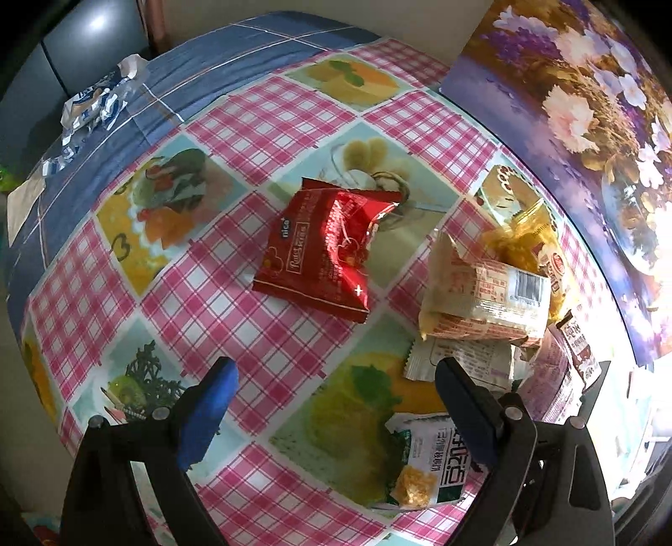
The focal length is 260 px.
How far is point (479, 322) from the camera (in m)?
0.121
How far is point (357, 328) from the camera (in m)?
0.160
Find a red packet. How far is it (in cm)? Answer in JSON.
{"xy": [327, 248], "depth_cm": 12.9}
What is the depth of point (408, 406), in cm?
15.1
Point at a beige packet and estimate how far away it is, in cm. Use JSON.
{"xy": [482, 294], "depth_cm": 11.9}
